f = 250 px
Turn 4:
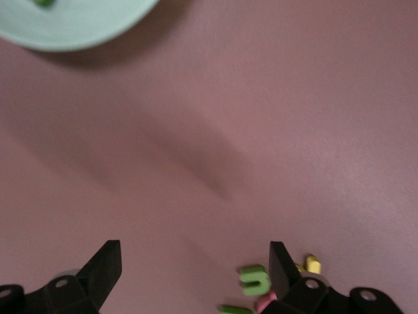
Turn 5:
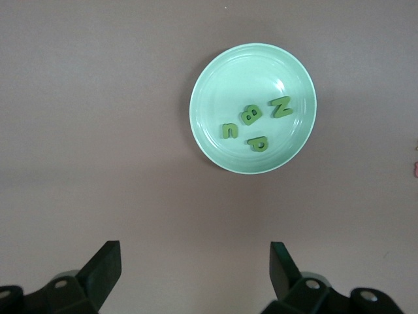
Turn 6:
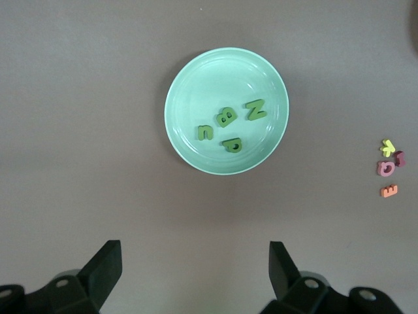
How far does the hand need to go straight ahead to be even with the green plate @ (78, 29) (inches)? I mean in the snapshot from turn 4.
1.2

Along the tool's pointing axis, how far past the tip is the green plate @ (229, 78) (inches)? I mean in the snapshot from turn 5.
9.7

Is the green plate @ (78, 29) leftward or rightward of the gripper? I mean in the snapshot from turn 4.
left

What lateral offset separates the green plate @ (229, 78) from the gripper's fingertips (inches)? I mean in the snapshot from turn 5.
right 1.5

